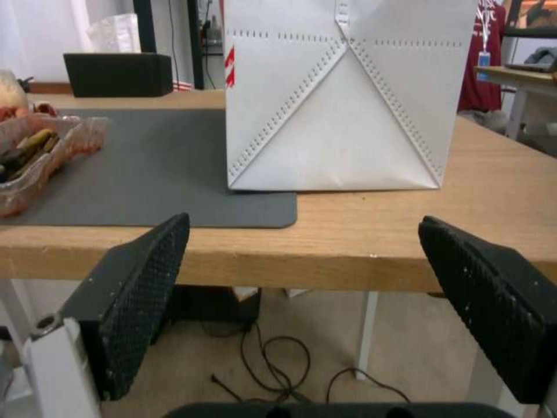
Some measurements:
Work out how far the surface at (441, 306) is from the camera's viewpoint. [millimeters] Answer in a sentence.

I'd estimate 1307mm.

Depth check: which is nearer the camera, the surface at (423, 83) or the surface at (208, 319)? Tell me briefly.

The surface at (423, 83), by the look of it.

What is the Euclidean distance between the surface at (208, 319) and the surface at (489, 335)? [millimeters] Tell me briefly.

Estimated: 1197mm.

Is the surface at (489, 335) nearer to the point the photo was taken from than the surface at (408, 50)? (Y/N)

Y.

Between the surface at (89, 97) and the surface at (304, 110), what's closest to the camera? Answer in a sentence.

It looks like the surface at (304, 110) is nearer.

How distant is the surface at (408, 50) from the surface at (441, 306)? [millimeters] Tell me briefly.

Estimated: 1334mm.

